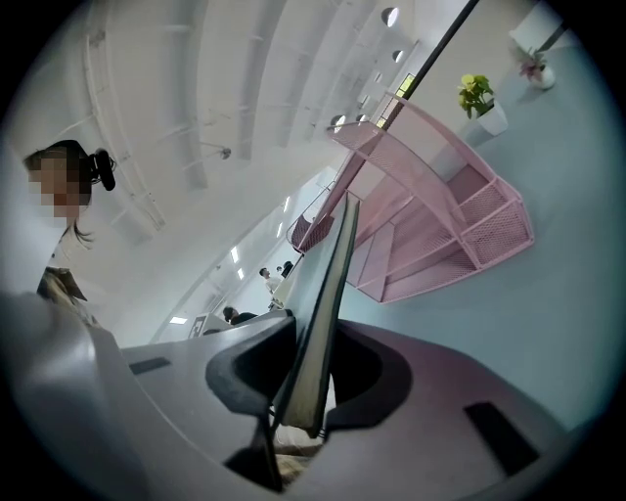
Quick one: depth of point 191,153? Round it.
About 183 cm
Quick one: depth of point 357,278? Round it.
About 32 cm
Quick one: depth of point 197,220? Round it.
About 259 cm
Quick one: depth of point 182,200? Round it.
About 220 cm
